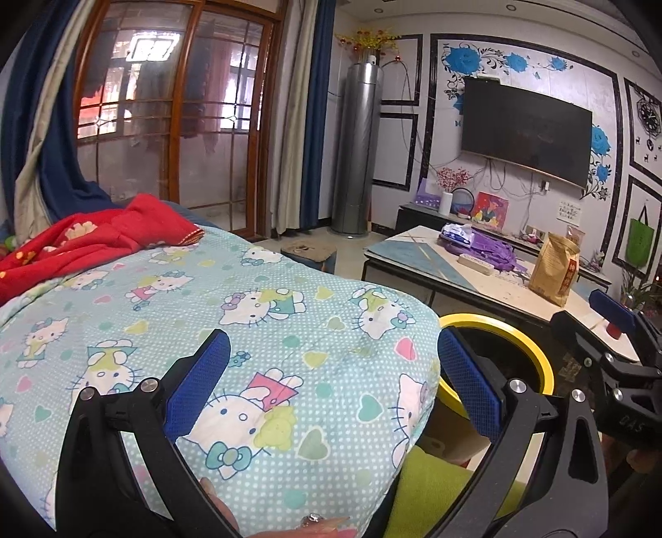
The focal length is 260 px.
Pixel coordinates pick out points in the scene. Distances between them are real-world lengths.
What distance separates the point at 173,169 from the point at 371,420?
1.940 meters

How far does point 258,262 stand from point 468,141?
2.212 metres

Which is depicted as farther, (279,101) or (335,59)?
(335,59)

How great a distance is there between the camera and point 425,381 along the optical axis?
25.4cm

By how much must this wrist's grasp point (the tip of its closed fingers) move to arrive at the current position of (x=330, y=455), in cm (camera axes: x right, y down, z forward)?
(0.0, 11.7, 3.0)

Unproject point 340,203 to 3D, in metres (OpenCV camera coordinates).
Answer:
(0.096, -0.611, 2.540)

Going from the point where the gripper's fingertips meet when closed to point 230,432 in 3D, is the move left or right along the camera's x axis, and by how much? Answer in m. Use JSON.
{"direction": "left", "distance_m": 0.083}

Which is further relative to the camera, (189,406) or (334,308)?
(334,308)

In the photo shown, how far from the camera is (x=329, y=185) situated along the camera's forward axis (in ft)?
8.626

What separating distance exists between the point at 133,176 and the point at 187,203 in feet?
1.747

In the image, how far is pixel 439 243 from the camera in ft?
4.001

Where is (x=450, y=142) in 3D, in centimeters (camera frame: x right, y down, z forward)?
(112.7, -114.2, 201.3)

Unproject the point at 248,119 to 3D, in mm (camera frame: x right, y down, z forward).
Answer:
(-720, -1257, 1893)

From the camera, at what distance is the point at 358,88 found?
2053 mm

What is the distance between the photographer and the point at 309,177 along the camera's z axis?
221.6cm

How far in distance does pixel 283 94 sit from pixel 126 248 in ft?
6.554

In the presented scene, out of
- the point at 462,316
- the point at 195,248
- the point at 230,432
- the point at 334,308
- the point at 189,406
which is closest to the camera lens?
the point at 189,406

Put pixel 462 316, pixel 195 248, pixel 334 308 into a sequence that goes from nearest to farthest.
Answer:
pixel 334 308, pixel 462 316, pixel 195 248

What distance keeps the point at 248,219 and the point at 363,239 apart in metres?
1.152

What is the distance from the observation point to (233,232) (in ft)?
7.184

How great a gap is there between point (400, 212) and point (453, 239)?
1.055 metres

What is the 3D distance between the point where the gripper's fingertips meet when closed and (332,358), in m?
0.154

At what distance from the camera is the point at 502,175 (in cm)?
178.3

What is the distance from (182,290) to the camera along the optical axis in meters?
0.361

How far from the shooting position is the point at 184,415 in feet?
0.207

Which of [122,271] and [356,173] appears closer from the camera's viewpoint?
[122,271]

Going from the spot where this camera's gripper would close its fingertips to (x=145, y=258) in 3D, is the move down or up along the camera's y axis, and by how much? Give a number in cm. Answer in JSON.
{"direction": "up", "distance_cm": 4.7}
